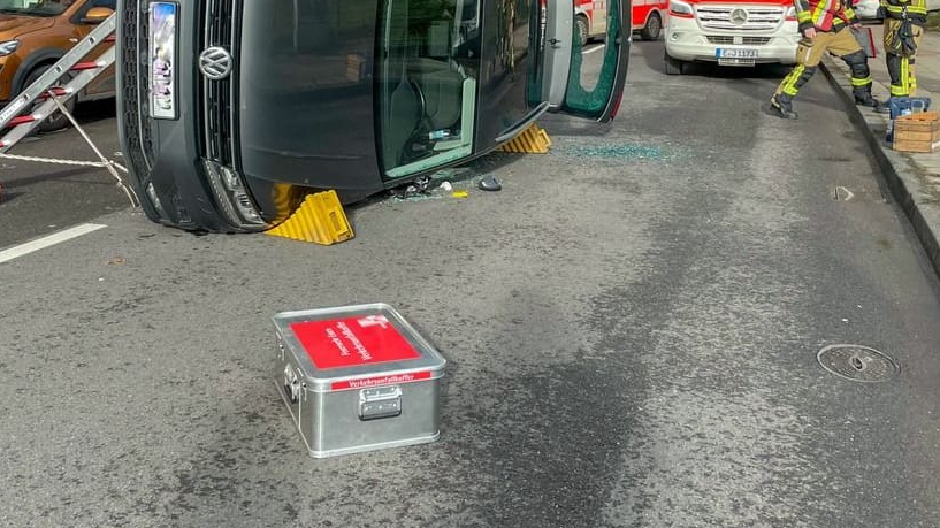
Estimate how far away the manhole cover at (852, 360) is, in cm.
432.8
